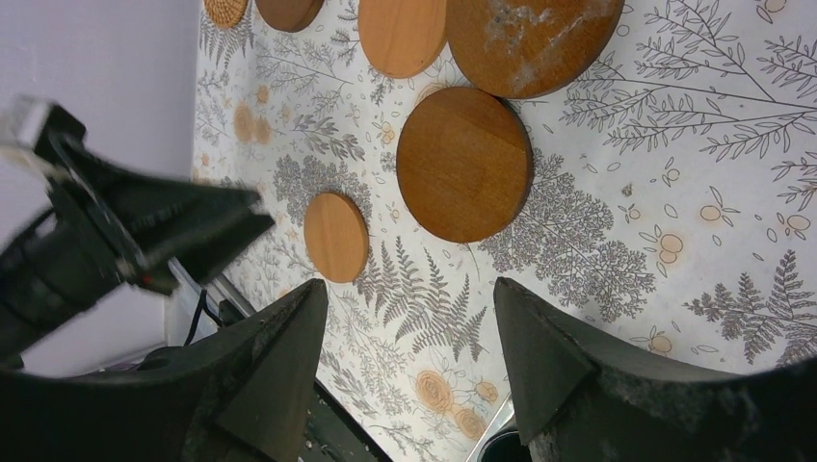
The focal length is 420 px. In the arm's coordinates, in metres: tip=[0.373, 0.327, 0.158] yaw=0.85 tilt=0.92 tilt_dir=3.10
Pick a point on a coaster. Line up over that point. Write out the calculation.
Coaster: pixel (464, 164)
Where the gripper would land: (567, 225)
Offset right in the picture ≈ -0.068 m
Offset up in the picture ≈ 0.037 m
Picture right, in the arm's axes = (cos(yaw), sin(yaw)) = (cos(0.85), sin(0.85)) = (0.660, 0.751)
Picture up, in the arm's axes = (-sin(yaw), cos(yaw)) = (-0.751, 0.660)
Move = offset right × picture right + offset up × picture up = -0.068 × (0.660, 0.751) + 0.037 × (-0.751, 0.660) = (-0.073, -0.027) m
New position = tip + move = (0.373, 0.327) + (-0.073, -0.027) = (0.300, 0.300) m
Length of the move = √((-0.073)² + (-0.027)²) = 0.078 m
Lined up before the move (within 0.02 m)? 0.078 ≥ 0.02, so no
